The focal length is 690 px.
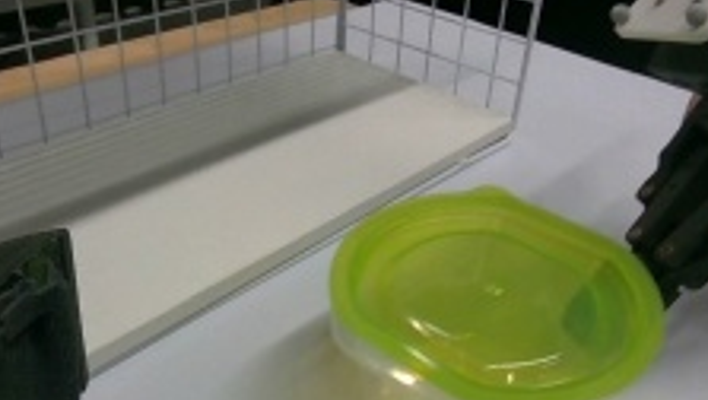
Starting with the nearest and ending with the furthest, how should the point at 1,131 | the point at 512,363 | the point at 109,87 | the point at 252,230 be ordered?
the point at 512,363 → the point at 252,230 → the point at 1,131 → the point at 109,87

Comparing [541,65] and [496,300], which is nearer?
[496,300]

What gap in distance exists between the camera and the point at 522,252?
0.245 m

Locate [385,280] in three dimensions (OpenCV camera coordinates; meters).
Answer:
(0.011, 0.028, 0.236)

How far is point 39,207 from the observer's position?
32.1cm

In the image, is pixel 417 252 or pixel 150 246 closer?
pixel 417 252

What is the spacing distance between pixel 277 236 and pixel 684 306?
0.624 ft

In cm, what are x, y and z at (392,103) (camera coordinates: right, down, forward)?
(2.4, -6.1, 44.5)

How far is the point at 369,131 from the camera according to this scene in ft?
1.350

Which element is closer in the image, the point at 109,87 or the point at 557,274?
the point at 557,274

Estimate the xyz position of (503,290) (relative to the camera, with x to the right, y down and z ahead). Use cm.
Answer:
(5.3, 3.2, 24.4)

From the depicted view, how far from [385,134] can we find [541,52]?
0.244 meters

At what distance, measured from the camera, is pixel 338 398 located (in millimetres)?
254

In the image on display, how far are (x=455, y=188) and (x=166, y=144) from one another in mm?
162

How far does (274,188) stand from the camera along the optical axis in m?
0.351

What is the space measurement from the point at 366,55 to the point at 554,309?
0.350 meters

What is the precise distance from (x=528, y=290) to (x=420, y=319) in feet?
0.129

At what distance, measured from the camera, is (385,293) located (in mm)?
234

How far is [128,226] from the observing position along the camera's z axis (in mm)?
314

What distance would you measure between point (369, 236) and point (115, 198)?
0.155 metres

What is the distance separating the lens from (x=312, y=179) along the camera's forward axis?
36.1cm

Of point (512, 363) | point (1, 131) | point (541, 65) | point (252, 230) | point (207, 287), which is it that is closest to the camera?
point (512, 363)

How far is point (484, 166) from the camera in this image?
0.413 m
